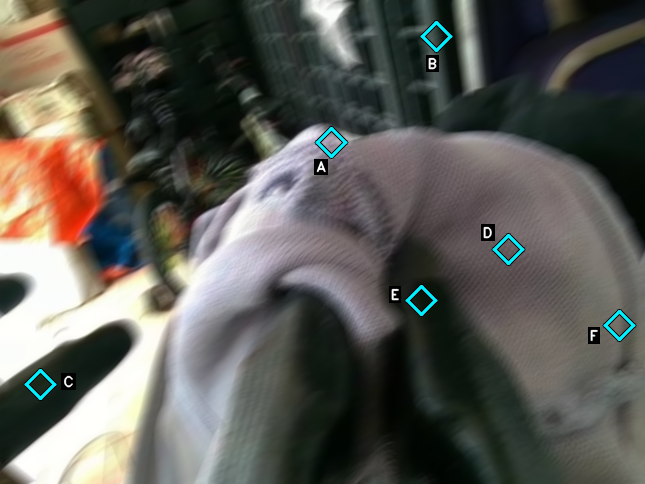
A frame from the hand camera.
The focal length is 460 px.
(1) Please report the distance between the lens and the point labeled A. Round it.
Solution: 8 cm
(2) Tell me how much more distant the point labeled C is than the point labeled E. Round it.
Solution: 12 cm
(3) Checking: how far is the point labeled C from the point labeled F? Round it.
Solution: 21 cm
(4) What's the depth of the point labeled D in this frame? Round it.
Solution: 10 cm
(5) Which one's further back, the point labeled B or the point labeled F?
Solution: the point labeled B
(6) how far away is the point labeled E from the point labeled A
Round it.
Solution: 3 cm
